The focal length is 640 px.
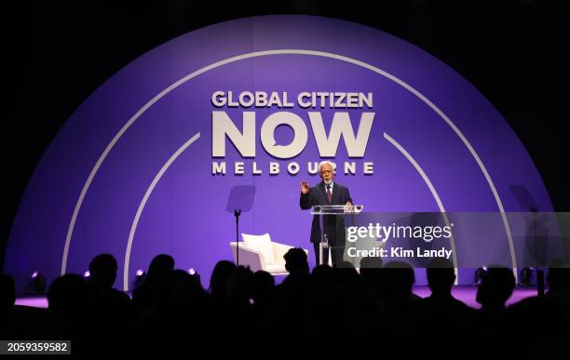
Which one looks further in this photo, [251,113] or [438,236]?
[251,113]

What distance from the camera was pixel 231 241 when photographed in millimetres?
8781

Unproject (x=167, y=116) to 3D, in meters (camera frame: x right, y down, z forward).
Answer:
(-1.64, -0.88, 8.87)

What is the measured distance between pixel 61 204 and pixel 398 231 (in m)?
5.23

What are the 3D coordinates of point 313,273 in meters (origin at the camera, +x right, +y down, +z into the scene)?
(0.15, 0.48, 3.27)

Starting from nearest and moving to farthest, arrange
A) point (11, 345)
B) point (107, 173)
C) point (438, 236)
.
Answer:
point (11, 345)
point (438, 236)
point (107, 173)

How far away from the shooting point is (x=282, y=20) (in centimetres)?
902

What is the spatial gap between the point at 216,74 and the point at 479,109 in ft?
12.3

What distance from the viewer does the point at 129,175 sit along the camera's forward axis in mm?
8781

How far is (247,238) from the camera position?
8.41m

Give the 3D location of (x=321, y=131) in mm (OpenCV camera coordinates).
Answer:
(517, -681, 8969)

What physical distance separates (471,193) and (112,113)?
5.15 m

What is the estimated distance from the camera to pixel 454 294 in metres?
7.59

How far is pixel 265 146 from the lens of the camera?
8906 millimetres

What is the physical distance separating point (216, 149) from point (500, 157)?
4.02m

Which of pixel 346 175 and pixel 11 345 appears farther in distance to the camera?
pixel 346 175

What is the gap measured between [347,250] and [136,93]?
444cm

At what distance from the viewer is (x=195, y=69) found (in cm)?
894

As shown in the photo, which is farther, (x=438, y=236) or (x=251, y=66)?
(x=251, y=66)

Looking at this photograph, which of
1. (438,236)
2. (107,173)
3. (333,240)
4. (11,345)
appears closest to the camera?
(11,345)

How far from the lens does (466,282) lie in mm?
8938

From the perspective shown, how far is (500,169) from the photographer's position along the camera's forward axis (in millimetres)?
9070

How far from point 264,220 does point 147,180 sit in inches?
66.9
